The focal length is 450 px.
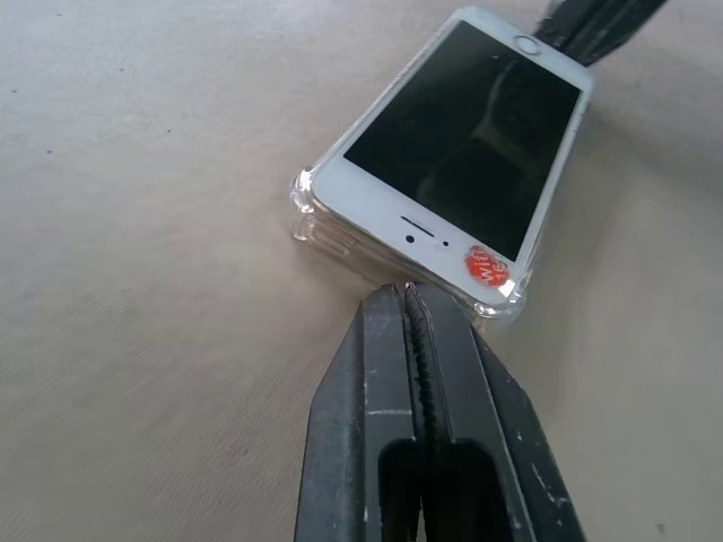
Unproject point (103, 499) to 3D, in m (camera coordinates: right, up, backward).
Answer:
(-0.044, -0.039, -0.074)

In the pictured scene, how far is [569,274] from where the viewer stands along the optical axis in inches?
5.16

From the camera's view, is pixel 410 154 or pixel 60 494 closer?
pixel 60 494

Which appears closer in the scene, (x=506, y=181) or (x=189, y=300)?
(x=189, y=300)

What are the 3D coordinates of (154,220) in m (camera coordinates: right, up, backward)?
(-0.049, 0.012, -0.104)

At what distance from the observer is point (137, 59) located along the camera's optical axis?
13.1 centimetres

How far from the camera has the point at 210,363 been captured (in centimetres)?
9.0

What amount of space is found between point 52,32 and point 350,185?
103mm

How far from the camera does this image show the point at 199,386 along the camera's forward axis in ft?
0.286

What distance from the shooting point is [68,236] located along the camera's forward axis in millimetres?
97

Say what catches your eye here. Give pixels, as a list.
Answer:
- clear plastic phone case (302, 223)
- white smartphone (461, 141)

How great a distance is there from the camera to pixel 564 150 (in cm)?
13.9

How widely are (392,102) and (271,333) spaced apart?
0.075m

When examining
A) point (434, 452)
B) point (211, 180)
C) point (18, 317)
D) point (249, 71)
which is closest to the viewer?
point (434, 452)

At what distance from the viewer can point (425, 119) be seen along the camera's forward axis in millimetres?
129

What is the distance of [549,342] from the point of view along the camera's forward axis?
0.116m

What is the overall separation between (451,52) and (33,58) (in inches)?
4.87

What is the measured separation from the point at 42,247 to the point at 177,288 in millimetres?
30
